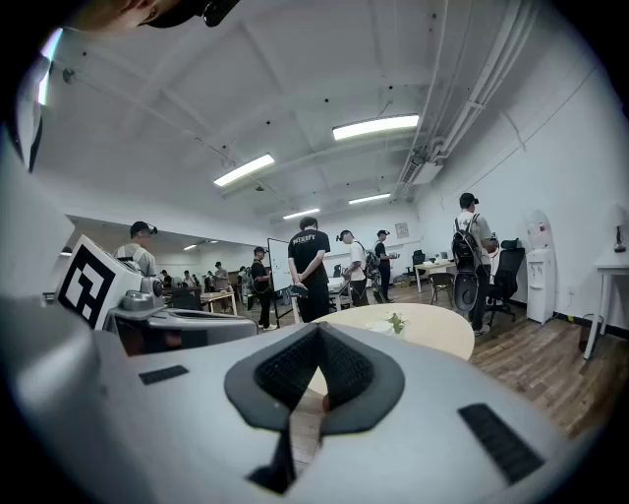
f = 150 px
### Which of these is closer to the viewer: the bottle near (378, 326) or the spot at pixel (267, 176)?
The bottle near (378, 326) is nearer the lens.

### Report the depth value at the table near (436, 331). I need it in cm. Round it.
54 centimetres or so.

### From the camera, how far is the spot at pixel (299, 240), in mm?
It's roughly 1707 millimetres from the lens.

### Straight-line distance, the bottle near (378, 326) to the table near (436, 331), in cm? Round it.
44 centimetres or so.

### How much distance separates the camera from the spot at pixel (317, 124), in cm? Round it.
It's roughly 208 centimetres from the lens.

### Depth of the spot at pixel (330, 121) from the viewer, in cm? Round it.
204 centimetres from the camera.

